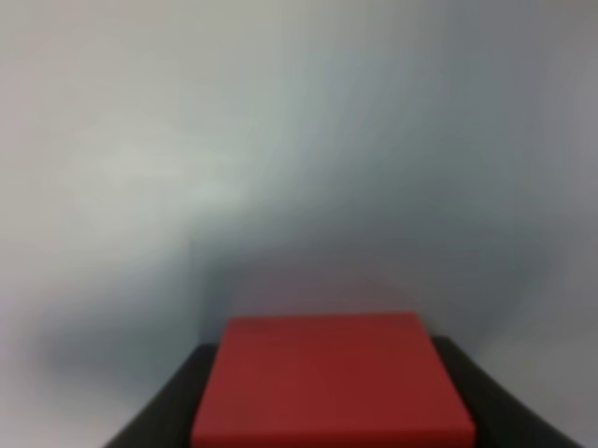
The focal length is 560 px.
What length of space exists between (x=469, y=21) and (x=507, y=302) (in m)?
0.047

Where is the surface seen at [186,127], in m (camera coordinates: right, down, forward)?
(-0.017, -0.016, 0.088)

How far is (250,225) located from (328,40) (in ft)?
0.104

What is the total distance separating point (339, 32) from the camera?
84 millimetres

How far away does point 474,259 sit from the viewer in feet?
0.315

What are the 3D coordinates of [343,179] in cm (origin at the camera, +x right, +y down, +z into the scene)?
(0.8, -0.8, 9.1)

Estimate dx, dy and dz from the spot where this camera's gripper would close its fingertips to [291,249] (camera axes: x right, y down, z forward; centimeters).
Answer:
(-0.6, -2.7, -2.4)

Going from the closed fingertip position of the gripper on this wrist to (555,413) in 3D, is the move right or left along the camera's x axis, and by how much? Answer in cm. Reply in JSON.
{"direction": "right", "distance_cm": 4.4}

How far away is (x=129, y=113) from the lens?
8.8 centimetres

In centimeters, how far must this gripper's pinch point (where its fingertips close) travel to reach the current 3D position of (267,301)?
2.9

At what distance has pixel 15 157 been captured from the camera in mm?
89

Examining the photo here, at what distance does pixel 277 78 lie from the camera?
86mm

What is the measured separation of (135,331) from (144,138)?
0.034 meters

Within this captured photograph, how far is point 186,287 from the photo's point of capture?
97 millimetres

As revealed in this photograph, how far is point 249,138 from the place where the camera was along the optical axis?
0.292ft

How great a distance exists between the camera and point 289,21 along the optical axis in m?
0.084

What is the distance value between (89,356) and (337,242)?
4.9cm

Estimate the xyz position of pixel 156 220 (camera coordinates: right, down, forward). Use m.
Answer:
(-0.023, -0.001, 0.093)

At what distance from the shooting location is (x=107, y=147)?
0.294 ft
